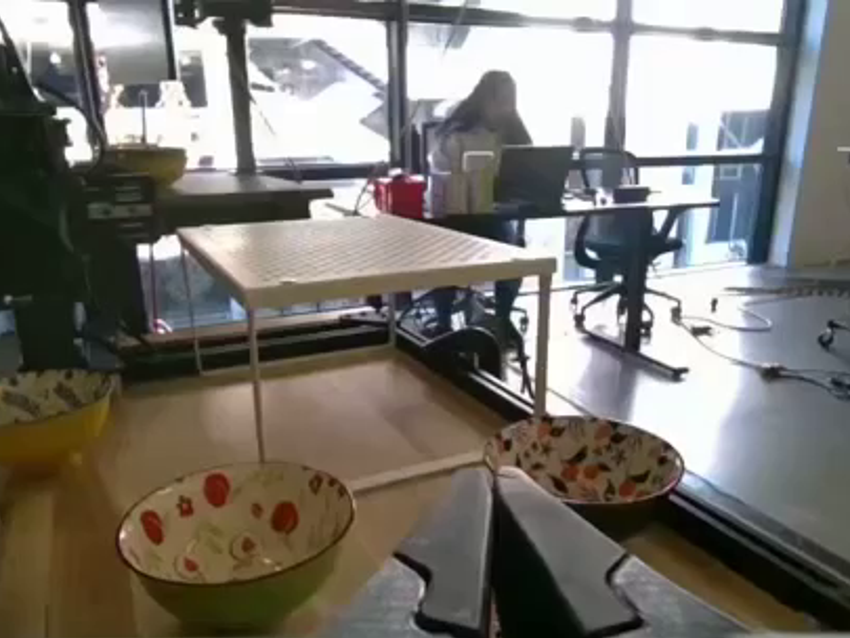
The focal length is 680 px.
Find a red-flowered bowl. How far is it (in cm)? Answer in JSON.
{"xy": [607, 464], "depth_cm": 46.2}
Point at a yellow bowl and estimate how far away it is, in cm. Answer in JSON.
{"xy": [36, 422], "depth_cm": 46.6}
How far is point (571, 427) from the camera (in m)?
0.474
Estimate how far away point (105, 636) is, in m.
0.349
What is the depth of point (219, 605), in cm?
31.0
